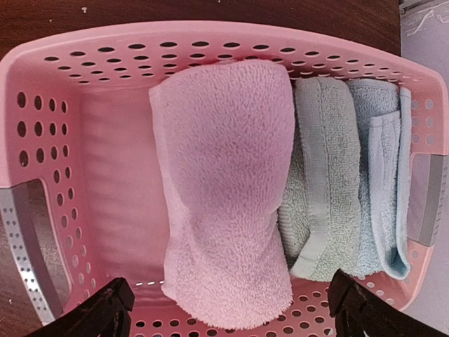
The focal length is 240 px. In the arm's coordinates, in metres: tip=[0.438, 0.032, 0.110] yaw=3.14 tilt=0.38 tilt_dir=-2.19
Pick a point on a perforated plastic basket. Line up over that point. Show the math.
Perforated plastic basket: at (112, 210)
Where the gripper would land: (217, 258)
Error right in the image ~ -0.072 m
Error up in the image ~ 0.015 m
Image right, in the arm's axes = (cos(yaw), sin(yaw)) = (cos(3.14), sin(3.14)) = (-1.000, 0.002)
Image up, in the arm's axes = (-sin(yaw), cos(yaw)) = (-0.002, -1.000)
Move = error right * image right + error up * image up = -0.072 * (-1.000, 0.002) + 0.015 * (-0.002, -1.000) = (0.072, -0.015) m
Target = tip + move = (0.438, 0.032) + (0.072, -0.015) = (0.510, 0.017) m
Length of the move = sqrt(0.072**2 + (-0.015)**2) = 0.074 m
Lined up before moving (within 0.02 m)? 0.074 >= 0.02, so no
